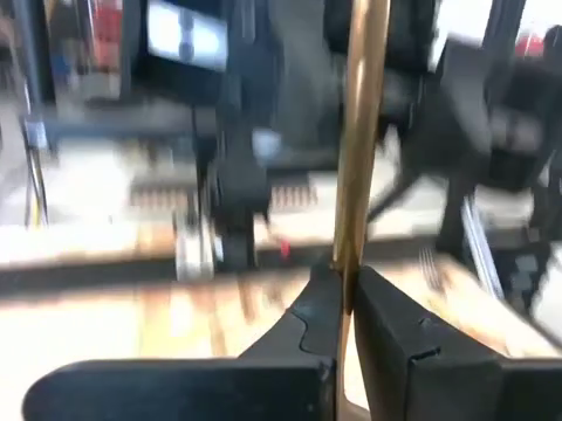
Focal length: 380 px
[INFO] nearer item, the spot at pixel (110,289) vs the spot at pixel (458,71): the spot at pixel (458,71)
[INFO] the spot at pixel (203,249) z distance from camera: 58.0cm
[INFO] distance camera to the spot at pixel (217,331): 45.3cm
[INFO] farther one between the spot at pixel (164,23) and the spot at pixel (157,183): the spot at pixel (157,183)
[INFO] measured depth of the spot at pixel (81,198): 280.9cm
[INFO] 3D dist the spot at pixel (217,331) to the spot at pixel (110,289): 16.8cm
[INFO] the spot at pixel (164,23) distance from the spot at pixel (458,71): 12.0cm
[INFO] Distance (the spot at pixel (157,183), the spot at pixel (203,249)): 272.8cm
